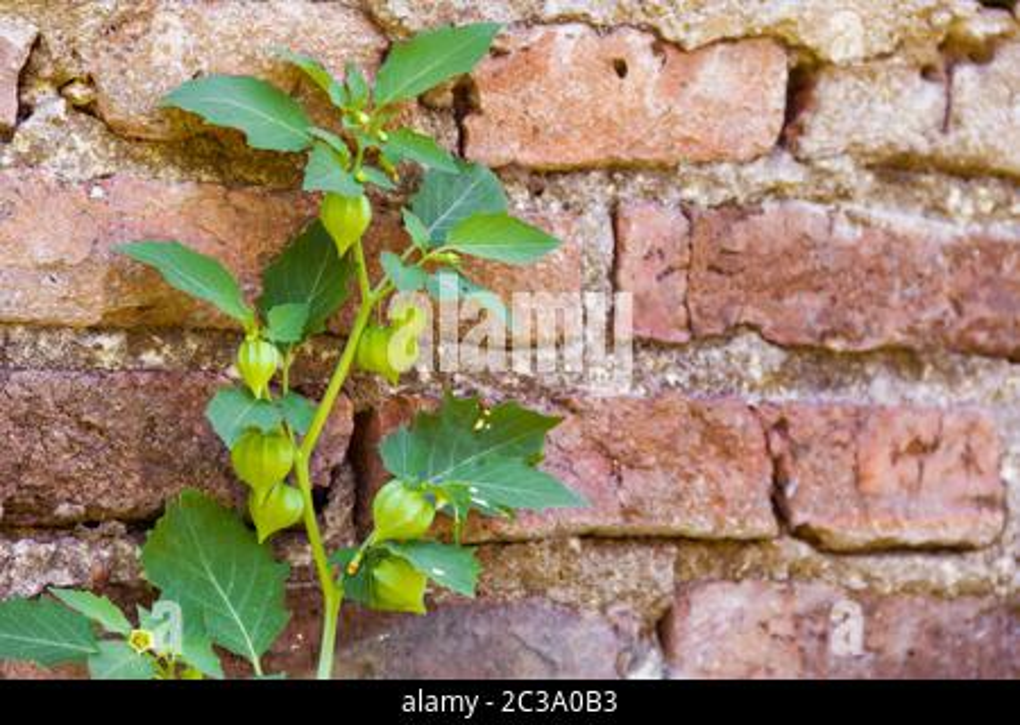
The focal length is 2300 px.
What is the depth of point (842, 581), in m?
1.347
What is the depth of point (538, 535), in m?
1.302
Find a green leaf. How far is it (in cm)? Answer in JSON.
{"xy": [479, 456], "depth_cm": 123.8}
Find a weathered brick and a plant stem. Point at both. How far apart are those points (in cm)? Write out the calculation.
Weathered brick: at (635, 472), depth ≈ 131.0 cm
Plant stem: at (304, 470), depth ≈ 123.5 cm
Offset across the image ≈ 18.2 cm
Depth offset = 131.0 - 123.5 = 7.5 cm
Total distance = √(offset across the image² + depth offset²) = √(18.2² + 7.5²) = 19.7 cm
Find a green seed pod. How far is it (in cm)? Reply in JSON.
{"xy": [393, 343], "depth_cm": 123.4}
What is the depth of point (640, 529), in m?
1.312
